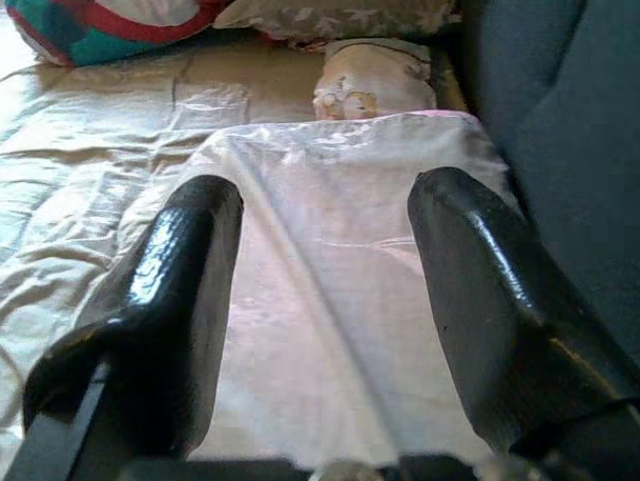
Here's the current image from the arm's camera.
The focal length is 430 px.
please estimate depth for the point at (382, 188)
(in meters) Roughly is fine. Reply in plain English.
Looking through the camera, the point at (382, 188) is about 0.41 meters away.

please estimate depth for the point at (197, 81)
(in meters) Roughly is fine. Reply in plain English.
Looking through the camera, the point at (197, 81) is about 0.82 meters away.

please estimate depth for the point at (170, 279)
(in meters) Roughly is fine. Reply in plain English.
Looking through the camera, the point at (170, 279) is about 0.06 meters away.

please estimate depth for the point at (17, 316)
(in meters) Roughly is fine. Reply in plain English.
Looking through the camera, the point at (17, 316) is about 0.50 meters away.

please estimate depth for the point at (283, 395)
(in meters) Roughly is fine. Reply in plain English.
Looking through the camera, the point at (283, 395) is about 0.28 meters away.

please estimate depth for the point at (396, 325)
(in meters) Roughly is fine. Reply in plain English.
Looking through the camera, the point at (396, 325) is about 0.31 meters away.

